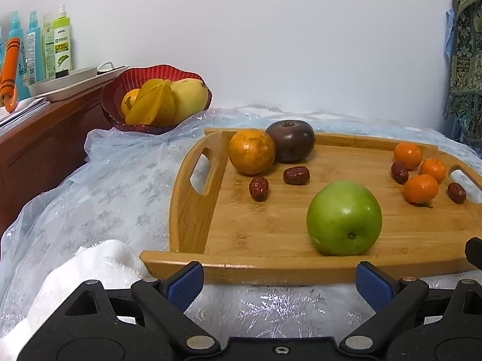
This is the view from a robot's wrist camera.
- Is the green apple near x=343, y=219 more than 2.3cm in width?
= yes
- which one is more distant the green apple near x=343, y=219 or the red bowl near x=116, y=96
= red bowl
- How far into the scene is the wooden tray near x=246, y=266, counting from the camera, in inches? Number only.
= 7.0
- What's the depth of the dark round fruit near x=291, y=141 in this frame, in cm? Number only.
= 32.0
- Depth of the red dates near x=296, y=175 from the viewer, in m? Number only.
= 0.293
